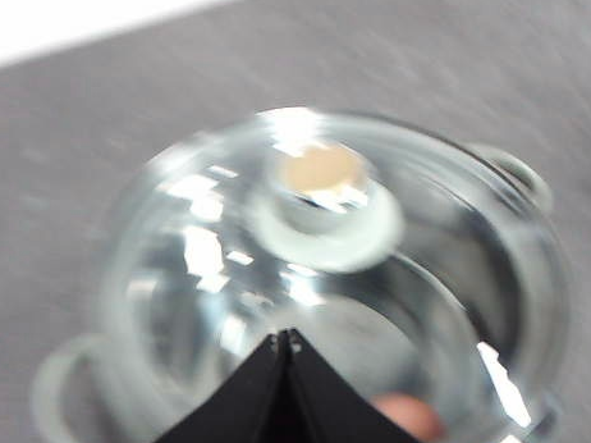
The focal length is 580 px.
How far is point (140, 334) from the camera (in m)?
0.291
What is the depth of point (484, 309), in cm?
36.1
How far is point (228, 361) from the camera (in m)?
0.366
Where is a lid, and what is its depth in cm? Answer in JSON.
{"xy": [358, 231], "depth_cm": 26.5}
